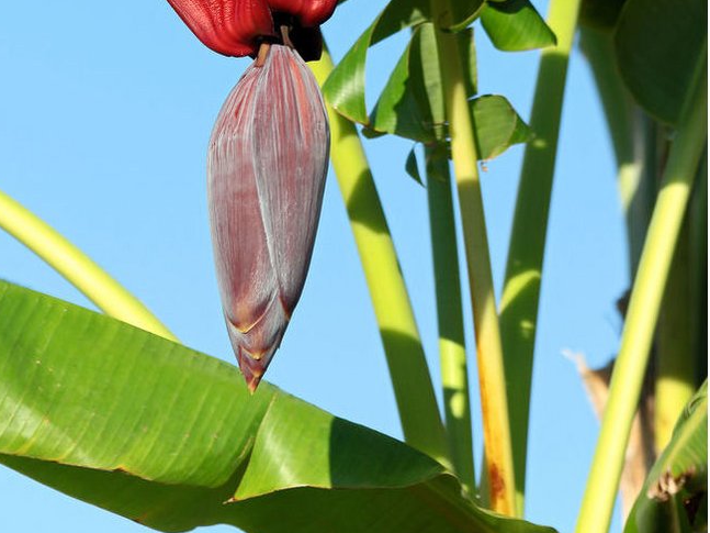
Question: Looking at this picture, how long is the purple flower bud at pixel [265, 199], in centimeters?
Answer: 18.5

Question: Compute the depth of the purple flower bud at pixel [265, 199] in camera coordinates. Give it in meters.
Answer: 1.095

